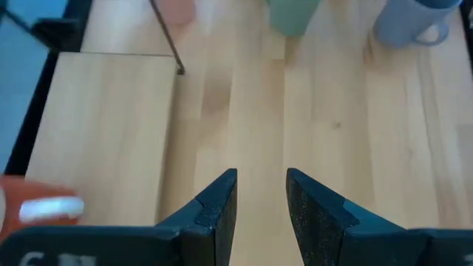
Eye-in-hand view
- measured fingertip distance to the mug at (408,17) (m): 0.41
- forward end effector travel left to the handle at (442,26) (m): 0.30
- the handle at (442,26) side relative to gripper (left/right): right
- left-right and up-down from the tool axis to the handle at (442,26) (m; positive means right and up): [0.30, 0.09]
